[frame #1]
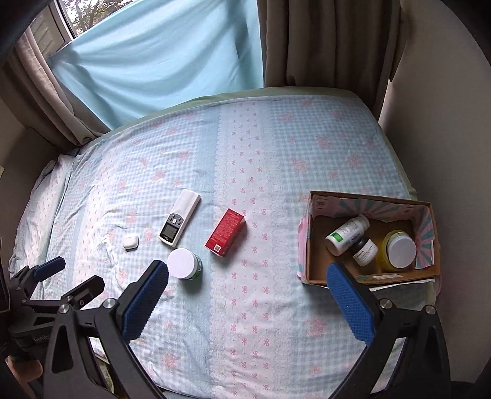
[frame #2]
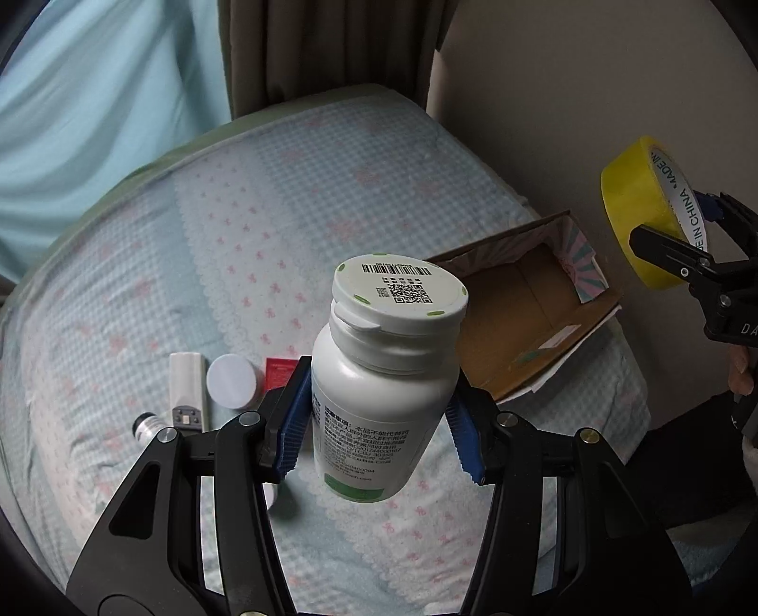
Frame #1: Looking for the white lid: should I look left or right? right
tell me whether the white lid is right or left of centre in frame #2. left
